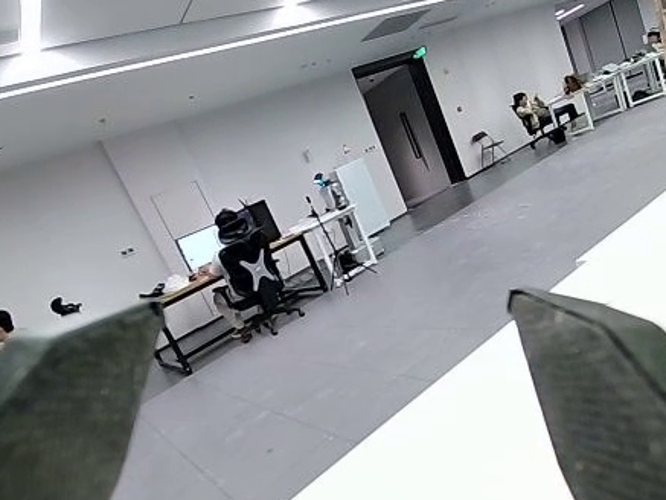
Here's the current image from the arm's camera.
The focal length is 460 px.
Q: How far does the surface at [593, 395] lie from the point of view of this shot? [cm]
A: ~6.7 cm.
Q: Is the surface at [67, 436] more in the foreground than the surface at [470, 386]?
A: Yes.
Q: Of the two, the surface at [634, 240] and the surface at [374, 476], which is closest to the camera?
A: The surface at [374, 476].
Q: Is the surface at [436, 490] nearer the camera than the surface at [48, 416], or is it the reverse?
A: The surface at [48, 416].
